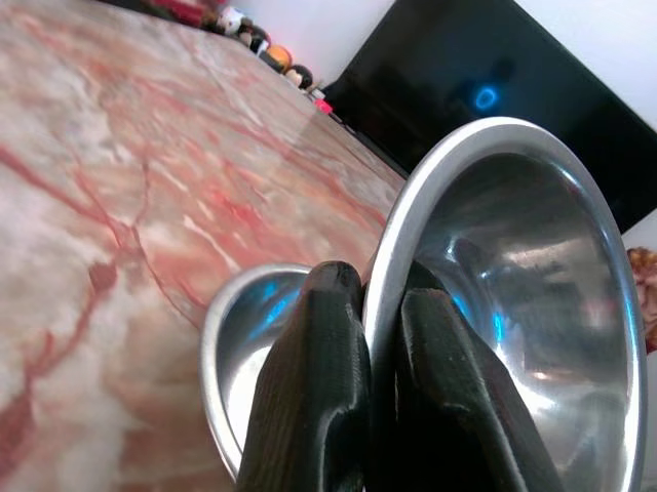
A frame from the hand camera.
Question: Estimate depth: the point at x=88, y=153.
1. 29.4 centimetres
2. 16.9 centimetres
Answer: 1

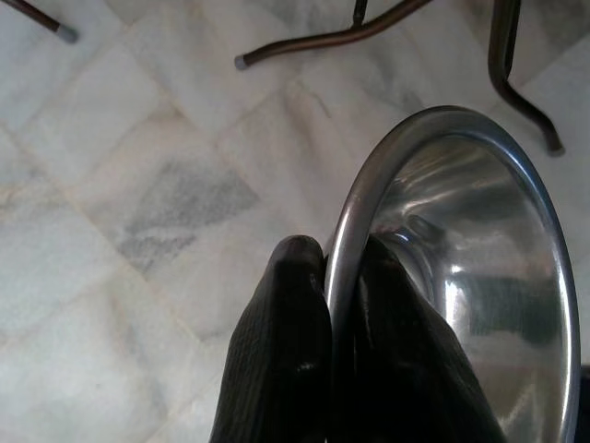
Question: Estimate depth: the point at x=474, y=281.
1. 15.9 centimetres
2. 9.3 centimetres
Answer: 1

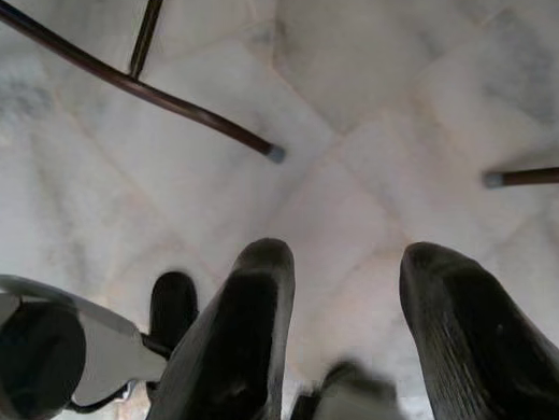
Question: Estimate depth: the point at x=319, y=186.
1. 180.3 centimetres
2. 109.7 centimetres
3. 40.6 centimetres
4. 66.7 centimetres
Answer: 4

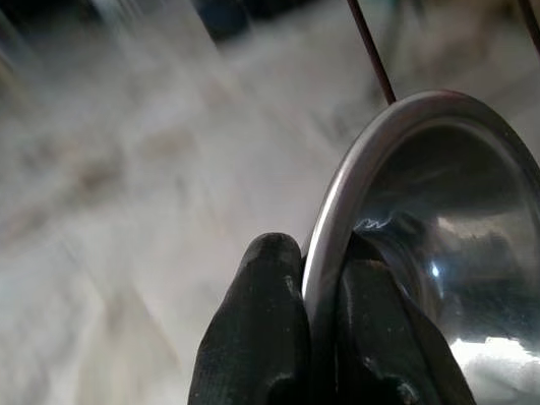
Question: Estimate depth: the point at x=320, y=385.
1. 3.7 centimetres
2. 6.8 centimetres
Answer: 2

